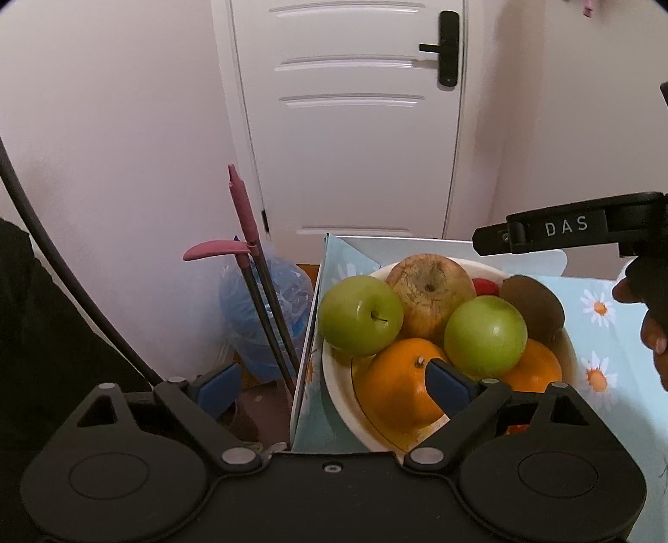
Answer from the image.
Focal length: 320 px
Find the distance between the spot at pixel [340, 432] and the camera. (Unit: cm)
Estimated at 19.6 centimetres.

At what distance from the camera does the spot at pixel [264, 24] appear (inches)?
Roughly 31.7 inches.

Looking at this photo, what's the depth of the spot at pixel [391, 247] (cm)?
Estimated at 30.5 centimetres.

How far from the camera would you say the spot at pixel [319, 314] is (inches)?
I'd estimate 7.8 inches.

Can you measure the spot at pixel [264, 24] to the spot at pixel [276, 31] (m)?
Around 0.052 metres.

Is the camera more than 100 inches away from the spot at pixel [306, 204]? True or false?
False

